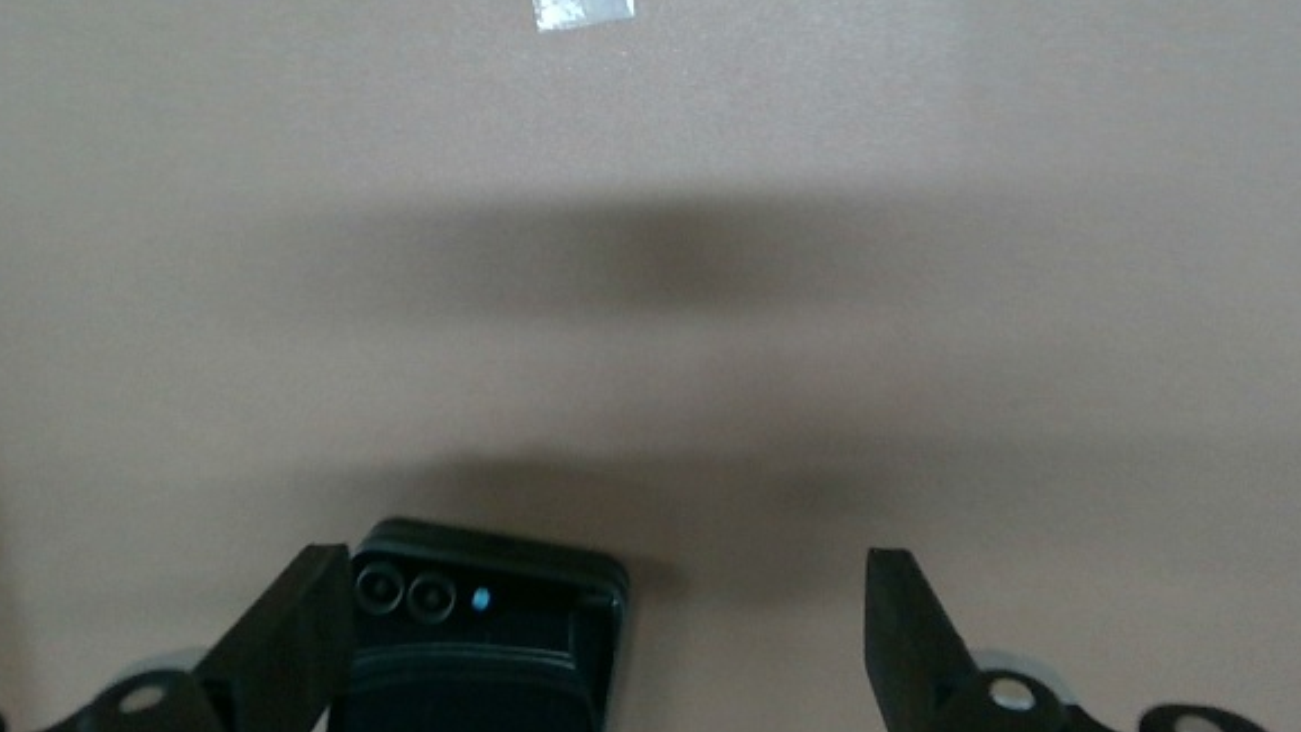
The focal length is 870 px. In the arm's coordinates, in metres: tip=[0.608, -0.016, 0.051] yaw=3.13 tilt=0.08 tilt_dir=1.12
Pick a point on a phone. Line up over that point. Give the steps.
Phone: pixel (479, 656)
Spot straight below the gripper: (634, 437)
Gap right in the image ~ -0.038 m
Gap up in the image ~ -0.047 m
Image right, in the arm's axes = (cos(yaw), sin(yaw)) = (cos(3.13), sin(3.13)) = (-1.000, 0.012)
Image up, in the arm's axes = (-sin(yaw), cos(yaw)) = (-0.012, -1.000)
Move = gap right * image right + gap up * image up = -0.038 * (-1.000, 0.012) + (-0.047) * (-0.012, -1.000) = (0.039, 0.047) m
New position = tip + move = (0.608, -0.016) + (0.039, 0.047) = (0.647, 0.031) m
Distance to move = sqrt(0.039**2 + 0.047**2) = 0.061 m
Lined up before moving (within 0.02 m)? 0.061 >= 0.02, so no
